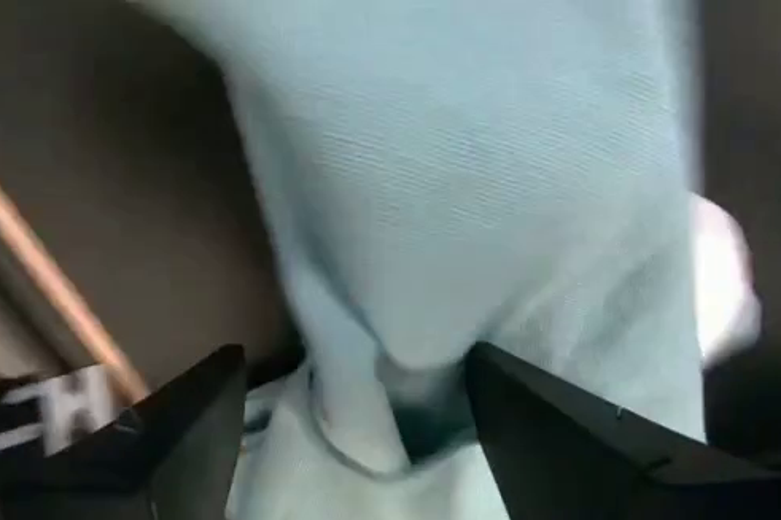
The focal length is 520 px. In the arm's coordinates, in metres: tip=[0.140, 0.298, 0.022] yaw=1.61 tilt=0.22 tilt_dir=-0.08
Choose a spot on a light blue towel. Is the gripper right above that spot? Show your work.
Light blue towel: at (371, 382)
Spot straight below the gripper: (372, 373)
Error right in the image ≈ 0.000 m
Error up in the image ≈ -0.001 m
Image right, in the arm's axes = (cos(yaw), sin(yaw)) = (cos(1.61), sin(1.61)) = (-0.039, 0.999)
Image up, in the arm's axes = (-sin(yaw), cos(yaw)) = (-0.999, -0.039)
Move = error right · image right + error up · image up = 0.000 · (-0.039, 0.999) + (-0.001) · (-0.999, -0.039) = (0.001, 0.000) m
Target = tip + move = (0.140, 0.298) + (0.001, 0.000) = (0.141, 0.298) m
Distance to move = √(0.001² + 0.000²) = 0.001 m
Lined up (within 0.02 m)? 0.001 < 0.02, so yes
